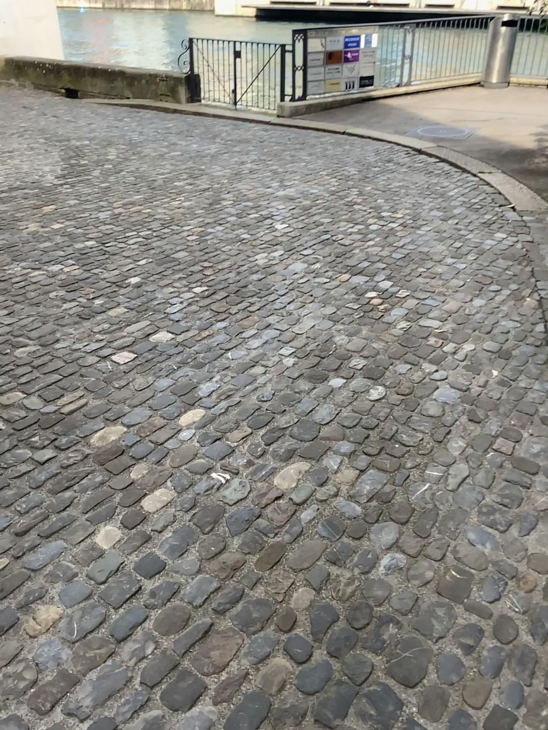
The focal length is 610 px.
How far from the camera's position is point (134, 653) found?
5.22 ft

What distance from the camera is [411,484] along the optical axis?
2.19 m

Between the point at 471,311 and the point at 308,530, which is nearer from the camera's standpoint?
the point at 308,530

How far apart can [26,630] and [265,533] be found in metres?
0.75

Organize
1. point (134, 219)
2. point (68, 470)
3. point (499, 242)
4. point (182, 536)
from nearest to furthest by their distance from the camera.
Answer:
point (182, 536) → point (68, 470) → point (499, 242) → point (134, 219)

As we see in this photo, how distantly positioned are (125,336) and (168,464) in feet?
3.61

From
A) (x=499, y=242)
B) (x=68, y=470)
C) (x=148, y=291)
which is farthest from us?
(x=499, y=242)

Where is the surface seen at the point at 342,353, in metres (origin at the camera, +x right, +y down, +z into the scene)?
(0.35, -0.02, 3.03)

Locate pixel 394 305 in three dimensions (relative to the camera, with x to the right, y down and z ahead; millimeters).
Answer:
(708, -304, 3543)

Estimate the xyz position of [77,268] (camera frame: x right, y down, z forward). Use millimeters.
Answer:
(-1293, -588, 4000)

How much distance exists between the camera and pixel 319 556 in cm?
190

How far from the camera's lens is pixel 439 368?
2920 mm

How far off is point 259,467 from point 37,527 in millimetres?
788

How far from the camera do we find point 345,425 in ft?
8.21

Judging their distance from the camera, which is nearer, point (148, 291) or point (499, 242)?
point (148, 291)

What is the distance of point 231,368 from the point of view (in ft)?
9.50

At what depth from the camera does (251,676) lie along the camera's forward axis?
155 cm

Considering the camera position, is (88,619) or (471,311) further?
(471,311)

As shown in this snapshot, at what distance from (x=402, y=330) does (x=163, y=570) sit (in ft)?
6.33

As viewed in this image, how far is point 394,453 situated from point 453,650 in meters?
0.83

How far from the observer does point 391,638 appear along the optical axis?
1646 millimetres

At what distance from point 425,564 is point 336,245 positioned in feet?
9.72

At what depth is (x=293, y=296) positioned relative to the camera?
363 centimetres
